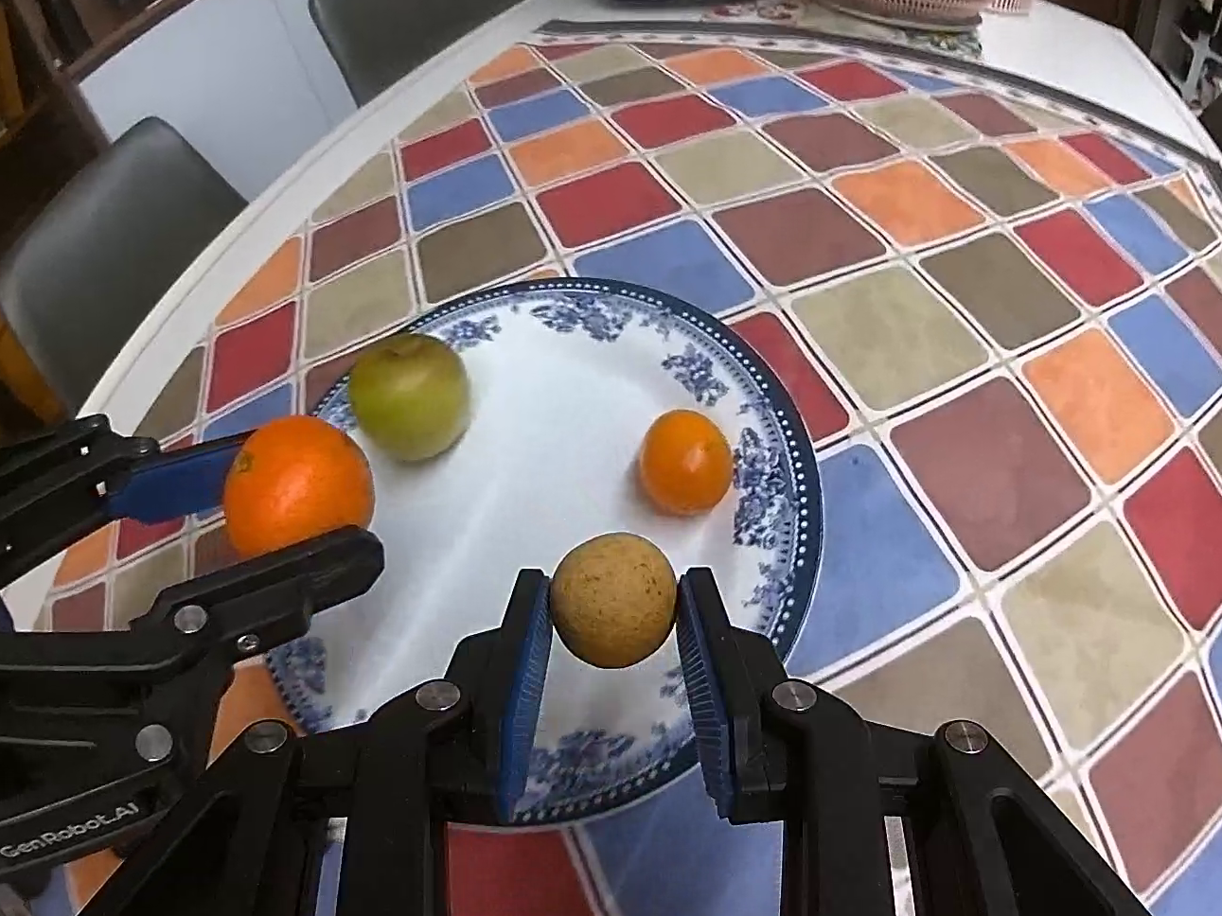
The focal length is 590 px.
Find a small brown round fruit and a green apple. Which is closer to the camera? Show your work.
Small brown round fruit: at (612, 587), depth ≈ 10.8 cm
Green apple: at (407, 386), depth ≈ 20.4 cm
Depths: 10.8 < 20.4
Closer: small brown round fruit
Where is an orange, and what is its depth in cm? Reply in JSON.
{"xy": [297, 480], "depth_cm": 11.6}
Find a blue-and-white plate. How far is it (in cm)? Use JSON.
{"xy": [575, 364], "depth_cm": 23.9}
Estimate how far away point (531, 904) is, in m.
0.134
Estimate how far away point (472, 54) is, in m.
0.522
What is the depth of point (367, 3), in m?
0.587
